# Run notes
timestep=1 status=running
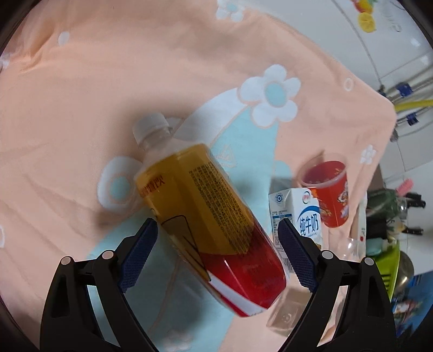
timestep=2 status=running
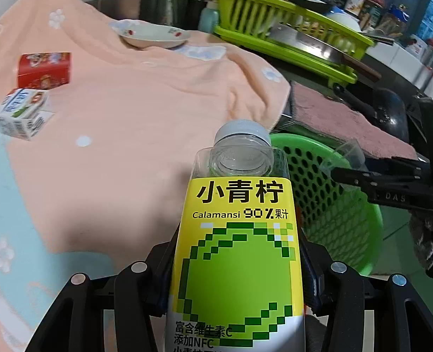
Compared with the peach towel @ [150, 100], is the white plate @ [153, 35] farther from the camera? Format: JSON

{"estimate": true}

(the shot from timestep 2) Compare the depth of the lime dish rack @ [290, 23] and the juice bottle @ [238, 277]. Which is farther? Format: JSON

{"estimate": "lime dish rack"}

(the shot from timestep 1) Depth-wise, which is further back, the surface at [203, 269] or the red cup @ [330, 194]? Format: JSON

{"estimate": "red cup @ [330, 194]"}

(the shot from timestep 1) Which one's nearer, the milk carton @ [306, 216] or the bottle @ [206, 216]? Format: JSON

{"estimate": "bottle"}

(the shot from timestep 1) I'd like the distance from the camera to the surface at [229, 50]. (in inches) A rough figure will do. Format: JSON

{"estimate_in": 6}

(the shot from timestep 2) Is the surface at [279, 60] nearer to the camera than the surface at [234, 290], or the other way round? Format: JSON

{"estimate": "surface at [234, 290]"}

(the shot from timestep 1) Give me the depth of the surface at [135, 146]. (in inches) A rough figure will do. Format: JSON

{"estimate_in": 6}

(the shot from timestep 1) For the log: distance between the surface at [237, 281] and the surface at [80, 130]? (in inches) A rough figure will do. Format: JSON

{"estimate_in": 7}

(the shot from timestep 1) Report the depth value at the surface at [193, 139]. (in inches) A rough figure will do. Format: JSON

{"estimate_in": 7}

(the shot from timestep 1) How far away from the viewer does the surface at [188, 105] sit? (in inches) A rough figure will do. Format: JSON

{"estimate_in": 7}

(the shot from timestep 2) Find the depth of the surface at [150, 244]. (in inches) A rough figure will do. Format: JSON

{"estimate_in": 7}

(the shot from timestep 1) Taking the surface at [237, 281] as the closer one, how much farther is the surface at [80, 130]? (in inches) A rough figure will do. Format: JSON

{"estimate_in": 1}

